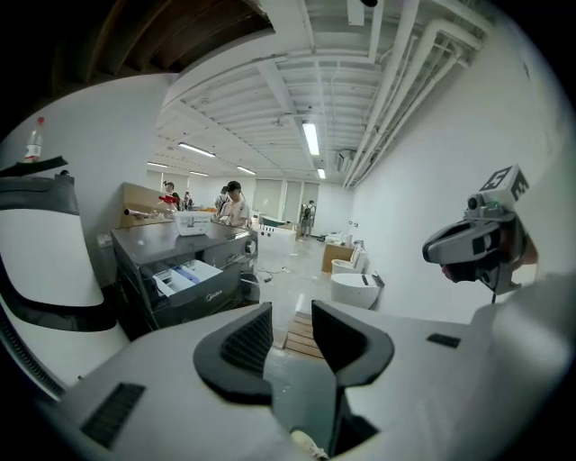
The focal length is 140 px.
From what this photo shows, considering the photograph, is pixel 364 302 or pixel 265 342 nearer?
pixel 265 342

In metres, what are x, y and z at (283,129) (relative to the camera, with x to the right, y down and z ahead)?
(-0.162, -2.157, 2.384)

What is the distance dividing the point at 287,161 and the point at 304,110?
8.721ft

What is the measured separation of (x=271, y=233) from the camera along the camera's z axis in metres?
3.660

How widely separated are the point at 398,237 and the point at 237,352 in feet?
6.132

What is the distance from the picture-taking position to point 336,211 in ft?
15.184

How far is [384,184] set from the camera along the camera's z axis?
6.511ft

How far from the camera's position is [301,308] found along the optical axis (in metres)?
1.691

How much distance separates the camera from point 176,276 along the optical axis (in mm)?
310

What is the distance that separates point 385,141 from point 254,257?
94.44 inches

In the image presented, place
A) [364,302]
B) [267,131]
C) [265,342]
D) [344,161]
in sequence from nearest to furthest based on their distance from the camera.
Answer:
[265,342] → [364,302] → [267,131] → [344,161]

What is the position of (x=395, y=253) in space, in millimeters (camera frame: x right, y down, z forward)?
(1248, 231, 1385)

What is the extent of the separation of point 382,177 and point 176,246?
9.331 feet

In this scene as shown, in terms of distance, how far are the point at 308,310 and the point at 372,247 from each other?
61.66 inches

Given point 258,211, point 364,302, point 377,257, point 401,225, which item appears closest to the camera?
point 401,225

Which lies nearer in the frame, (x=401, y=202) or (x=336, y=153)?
(x=401, y=202)

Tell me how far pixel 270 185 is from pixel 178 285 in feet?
16.339

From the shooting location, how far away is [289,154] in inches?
145.09

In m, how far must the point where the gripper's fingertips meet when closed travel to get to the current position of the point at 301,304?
1.910

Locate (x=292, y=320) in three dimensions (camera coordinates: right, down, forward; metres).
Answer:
(0.013, 1.021, 1.458)

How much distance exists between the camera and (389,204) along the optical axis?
1.751 meters

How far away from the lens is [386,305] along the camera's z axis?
4.180 ft

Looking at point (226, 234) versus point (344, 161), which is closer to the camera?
point (226, 234)

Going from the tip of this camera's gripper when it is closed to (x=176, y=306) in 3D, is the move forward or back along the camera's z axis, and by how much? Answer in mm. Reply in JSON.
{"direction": "forward", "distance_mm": 83}

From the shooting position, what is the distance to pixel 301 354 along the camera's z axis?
2.905 feet

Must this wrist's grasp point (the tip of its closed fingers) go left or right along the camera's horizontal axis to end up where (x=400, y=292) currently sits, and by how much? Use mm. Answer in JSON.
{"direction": "right", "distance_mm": 1096}

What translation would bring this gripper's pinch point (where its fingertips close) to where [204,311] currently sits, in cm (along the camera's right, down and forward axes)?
(-20.5, 12.3, 14.6)
